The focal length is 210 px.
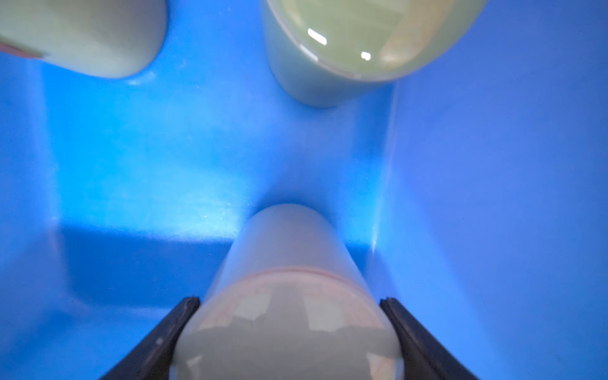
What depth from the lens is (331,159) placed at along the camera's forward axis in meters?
0.162

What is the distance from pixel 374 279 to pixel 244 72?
174mm

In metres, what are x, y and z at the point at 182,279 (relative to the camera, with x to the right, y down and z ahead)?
(-0.091, 0.068, 0.173)

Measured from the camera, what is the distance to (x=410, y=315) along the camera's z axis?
3.18 inches

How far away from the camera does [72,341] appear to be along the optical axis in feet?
0.493

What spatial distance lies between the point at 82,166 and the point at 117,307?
0.351 feet

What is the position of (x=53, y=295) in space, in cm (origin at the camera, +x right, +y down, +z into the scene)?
(-18.3, 7.5, 16.1)

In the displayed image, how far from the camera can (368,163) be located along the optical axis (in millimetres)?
165

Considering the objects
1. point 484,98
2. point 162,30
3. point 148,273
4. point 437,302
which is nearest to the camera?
point 484,98

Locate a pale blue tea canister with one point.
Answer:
(289, 257)

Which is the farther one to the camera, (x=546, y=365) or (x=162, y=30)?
(x=162, y=30)

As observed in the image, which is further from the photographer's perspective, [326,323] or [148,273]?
[148,273]

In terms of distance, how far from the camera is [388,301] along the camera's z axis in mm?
89

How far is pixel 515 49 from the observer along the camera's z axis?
8.3 cm

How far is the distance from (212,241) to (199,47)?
0.129 metres

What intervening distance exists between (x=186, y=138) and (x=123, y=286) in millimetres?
124

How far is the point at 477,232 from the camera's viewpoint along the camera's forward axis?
0.096 m

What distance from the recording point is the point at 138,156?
152mm
